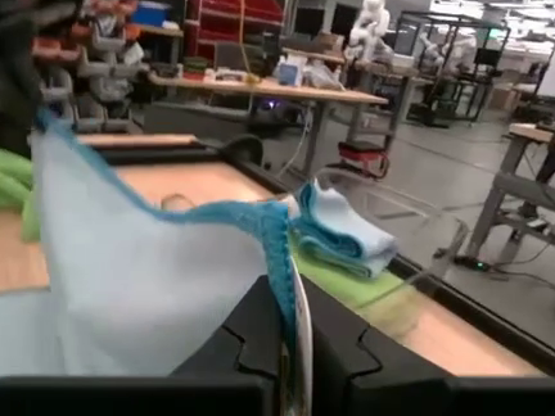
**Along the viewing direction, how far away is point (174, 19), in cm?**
418.4 centimetres

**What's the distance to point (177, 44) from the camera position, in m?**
4.151 metres

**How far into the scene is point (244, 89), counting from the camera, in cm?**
249.6 centimetres

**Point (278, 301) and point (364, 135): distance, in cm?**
394.9 centimetres

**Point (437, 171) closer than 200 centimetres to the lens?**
No

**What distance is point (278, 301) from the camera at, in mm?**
88 millimetres

